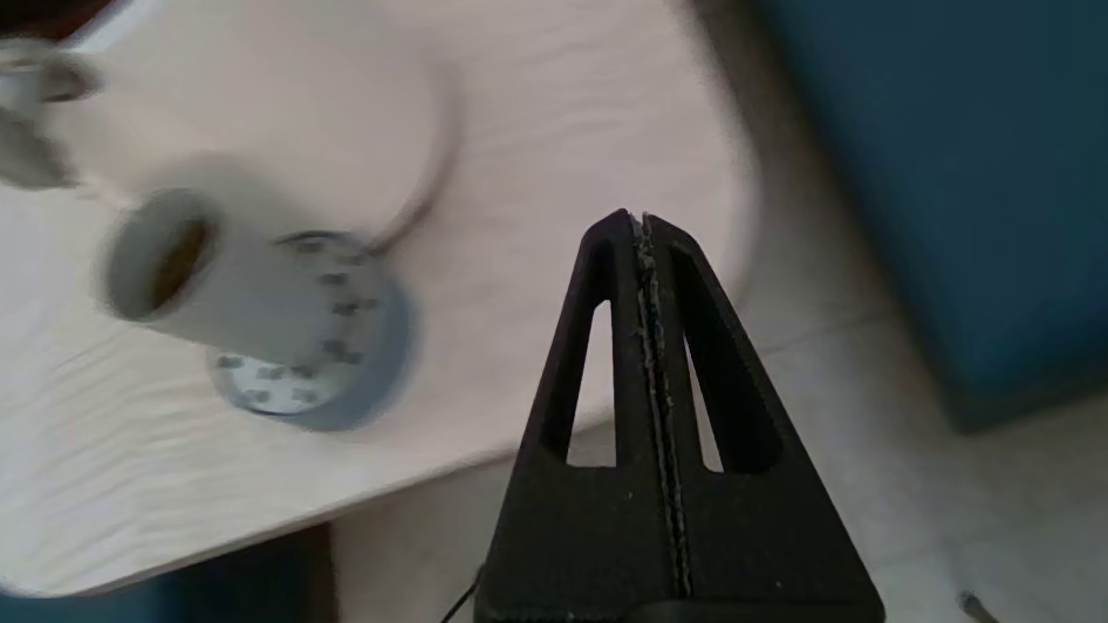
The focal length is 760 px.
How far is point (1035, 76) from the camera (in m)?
0.714
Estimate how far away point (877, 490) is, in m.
1.031
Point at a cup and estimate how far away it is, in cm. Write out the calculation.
Pixel: (221, 289)
Endpoints: (203, 344), (240, 221)
Size in the image = sqrt((240 - 203)**2 + (344 - 221)**2) = 128 px
Real size ~ 6.6 cm
Depth = focal length * real size / size in the image = 760 * 6.6 / 128 = 39.2 cm
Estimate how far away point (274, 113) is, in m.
0.401
